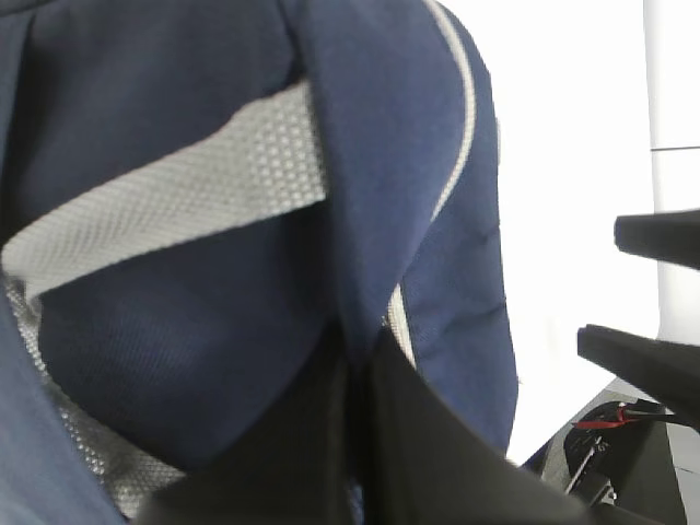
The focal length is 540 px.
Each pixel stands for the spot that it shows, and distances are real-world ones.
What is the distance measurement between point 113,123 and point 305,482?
0.287 feet

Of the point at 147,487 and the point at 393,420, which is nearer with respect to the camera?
the point at 393,420

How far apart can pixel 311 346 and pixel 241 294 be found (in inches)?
0.79

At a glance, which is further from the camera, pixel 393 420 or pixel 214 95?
pixel 214 95

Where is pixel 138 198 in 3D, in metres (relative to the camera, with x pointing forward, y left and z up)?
(0.102, 0.040, 0.009)

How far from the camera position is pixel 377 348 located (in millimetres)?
104

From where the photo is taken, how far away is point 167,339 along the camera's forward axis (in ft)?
0.391

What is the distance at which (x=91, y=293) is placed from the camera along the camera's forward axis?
11.6 cm

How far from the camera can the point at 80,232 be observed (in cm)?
10.4

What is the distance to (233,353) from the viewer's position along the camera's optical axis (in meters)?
0.124

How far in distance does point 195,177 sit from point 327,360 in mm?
42

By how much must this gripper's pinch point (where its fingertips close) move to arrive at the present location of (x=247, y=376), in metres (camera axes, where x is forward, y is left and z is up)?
(0.005, 0.026, 0.001)

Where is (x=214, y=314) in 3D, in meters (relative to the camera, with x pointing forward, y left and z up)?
(0.121, 0.030, -0.016)

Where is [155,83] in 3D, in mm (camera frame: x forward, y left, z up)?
(113, 40, 33)

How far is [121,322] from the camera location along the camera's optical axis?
11.7 centimetres

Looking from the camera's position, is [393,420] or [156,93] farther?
[156,93]

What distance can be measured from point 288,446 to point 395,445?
1.4 cm

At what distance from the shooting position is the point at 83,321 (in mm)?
117

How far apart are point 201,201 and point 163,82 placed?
0.098ft

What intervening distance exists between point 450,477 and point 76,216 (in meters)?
0.083

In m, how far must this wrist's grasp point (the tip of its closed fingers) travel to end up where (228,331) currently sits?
0.032

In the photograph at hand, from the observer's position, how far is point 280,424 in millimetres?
77

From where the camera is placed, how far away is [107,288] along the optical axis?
11.6 centimetres
